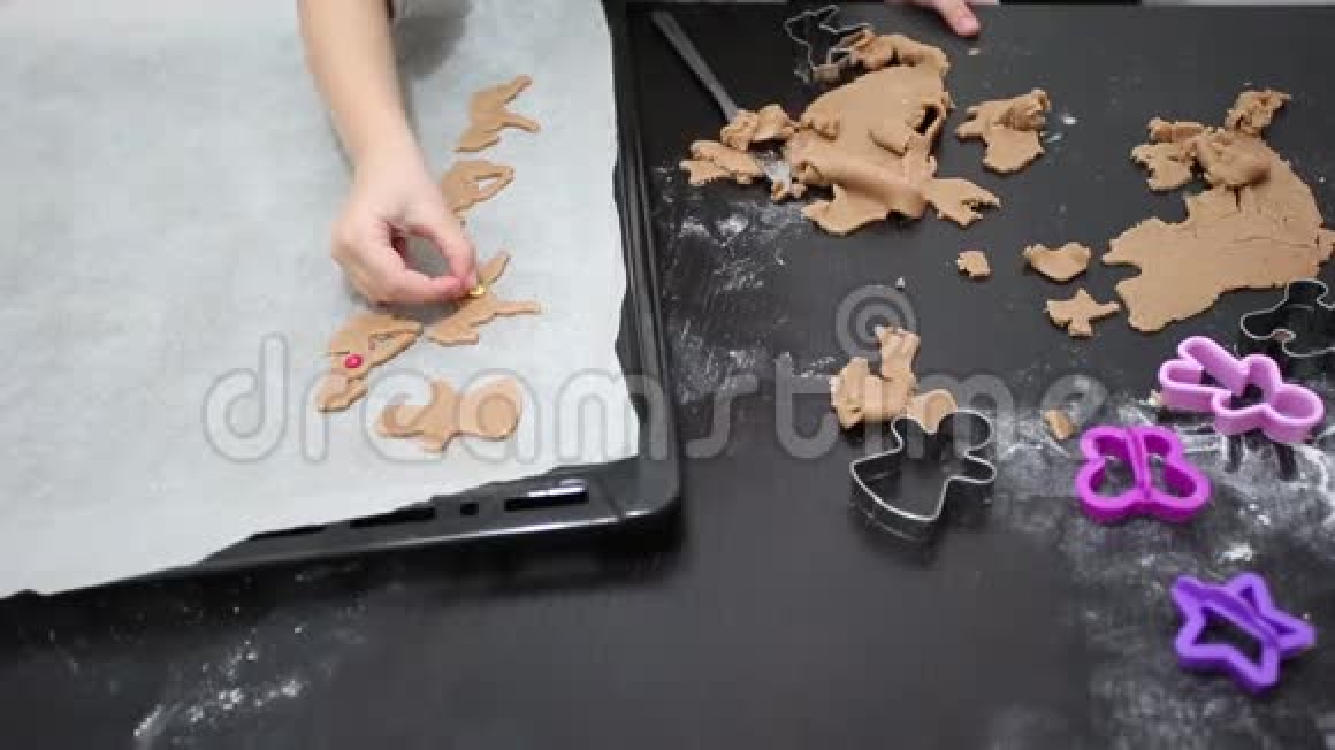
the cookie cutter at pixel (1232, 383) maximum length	8.0 centimetres
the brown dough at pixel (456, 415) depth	86.0 centimetres
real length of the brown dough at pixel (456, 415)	7.0 centimetres
